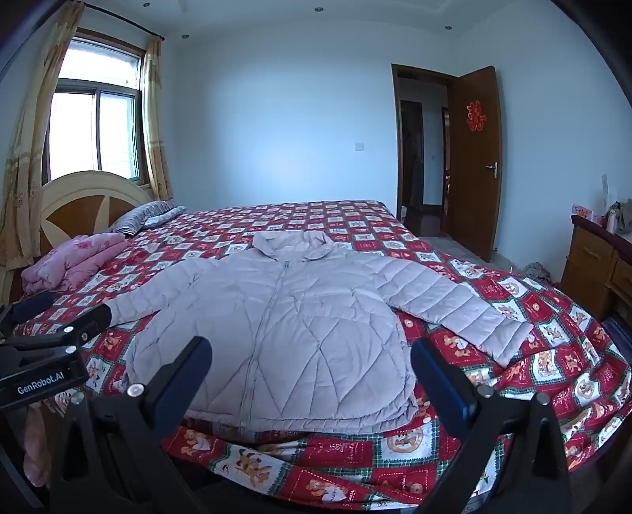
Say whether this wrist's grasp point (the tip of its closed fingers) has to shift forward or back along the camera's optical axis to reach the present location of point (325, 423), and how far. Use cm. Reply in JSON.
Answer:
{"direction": "forward", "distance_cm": 14.1}

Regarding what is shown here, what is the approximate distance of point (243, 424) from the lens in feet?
0.91

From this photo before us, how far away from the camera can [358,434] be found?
0.882 feet

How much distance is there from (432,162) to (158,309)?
183.65 inches

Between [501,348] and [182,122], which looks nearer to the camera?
[501,348]

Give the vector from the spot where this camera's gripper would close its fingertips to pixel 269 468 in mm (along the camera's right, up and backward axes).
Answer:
(-49, -204, -88)

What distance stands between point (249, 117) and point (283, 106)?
37.5 cm

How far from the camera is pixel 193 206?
8.525 ft

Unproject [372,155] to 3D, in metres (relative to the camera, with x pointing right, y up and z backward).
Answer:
(0.693, 1.230, -2.349)

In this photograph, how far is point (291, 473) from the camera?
8.34 inches

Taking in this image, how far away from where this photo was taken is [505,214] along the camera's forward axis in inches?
66.61

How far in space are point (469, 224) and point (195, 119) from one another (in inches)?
131.38

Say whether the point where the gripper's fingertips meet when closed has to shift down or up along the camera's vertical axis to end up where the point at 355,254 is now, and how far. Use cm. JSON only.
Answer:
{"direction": "up", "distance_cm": 8.2}

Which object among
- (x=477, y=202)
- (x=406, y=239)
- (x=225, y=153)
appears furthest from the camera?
(x=225, y=153)

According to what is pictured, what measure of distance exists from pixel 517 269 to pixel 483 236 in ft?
1.90

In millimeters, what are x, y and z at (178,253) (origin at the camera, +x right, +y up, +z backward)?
(-533, 68, -892)

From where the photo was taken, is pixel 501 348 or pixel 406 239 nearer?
pixel 501 348

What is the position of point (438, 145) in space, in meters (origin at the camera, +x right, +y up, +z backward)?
(2.401, 2.298, -3.587)

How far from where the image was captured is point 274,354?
0.36 meters

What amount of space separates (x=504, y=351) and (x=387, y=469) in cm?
27.2

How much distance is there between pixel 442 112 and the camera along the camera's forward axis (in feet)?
10.77

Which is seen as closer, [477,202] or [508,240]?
[508,240]

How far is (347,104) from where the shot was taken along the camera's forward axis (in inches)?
83.26

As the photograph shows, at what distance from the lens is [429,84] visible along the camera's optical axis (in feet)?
9.97

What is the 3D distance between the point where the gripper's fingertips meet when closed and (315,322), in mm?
286

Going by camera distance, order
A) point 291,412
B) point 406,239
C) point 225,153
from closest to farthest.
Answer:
1. point 291,412
2. point 406,239
3. point 225,153

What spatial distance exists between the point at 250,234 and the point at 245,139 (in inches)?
71.46
